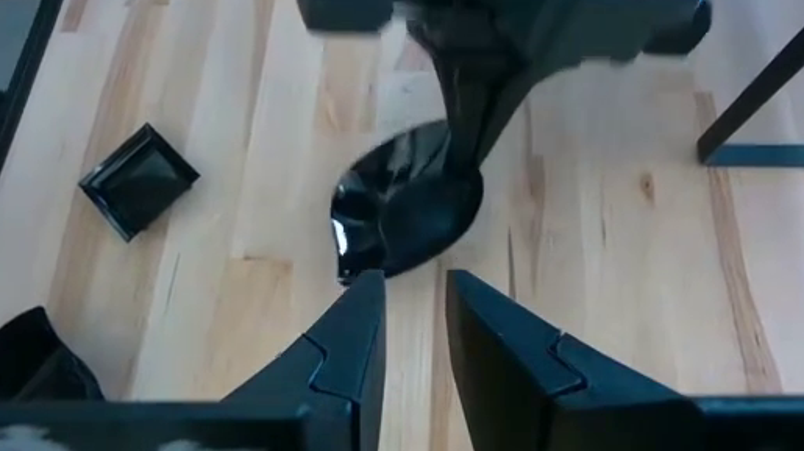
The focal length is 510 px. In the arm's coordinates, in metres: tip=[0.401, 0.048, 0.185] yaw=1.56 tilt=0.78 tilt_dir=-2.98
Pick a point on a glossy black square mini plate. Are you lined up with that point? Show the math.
Glossy black square mini plate: pixel (136, 183)
Going straight down, the gripper lands at: (455, 375)
Error right in the picture ≈ -0.204 m
Error up in the picture ≈ 0.124 m
Picture right, in the arm's axes = (cos(yaw), sin(yaw)) = (cos(1.56), sin(1.56)) = (0.011, 1.000)
Picture up, in the arm's axes = (-sin(yaw), cos(yaw)) = (-1.000, 0.011)
Move = error right × picture right + error up × picture up = -0.204 × (0.011, 1.000) + 0.124 × (-1.000, 0.011) = (-0.126, -0.203) m
Target = tip + move = (0.401, 0.048) + (-0.126, -0.203) = (0.275, -0.155) m
Distance to move = √((-0.126)² + (-0.203)²) = 0.239 m
Lined up (within 0.02 m)? 0.239 ≥ 0.02, so no
